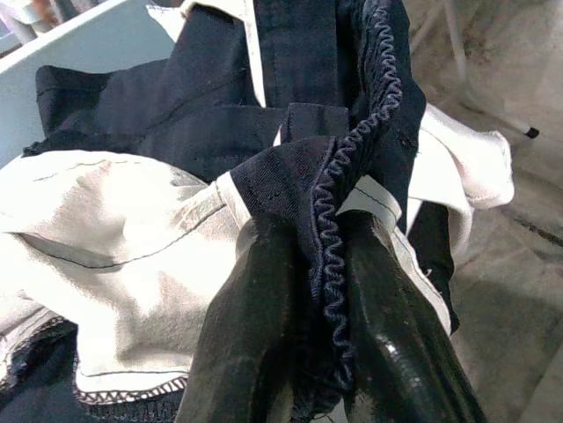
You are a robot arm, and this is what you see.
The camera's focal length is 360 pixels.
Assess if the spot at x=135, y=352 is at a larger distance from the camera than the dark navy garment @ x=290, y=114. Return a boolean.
False
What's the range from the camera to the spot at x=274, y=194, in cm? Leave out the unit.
9.5
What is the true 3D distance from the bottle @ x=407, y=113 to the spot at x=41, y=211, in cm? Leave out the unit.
Not in the image.
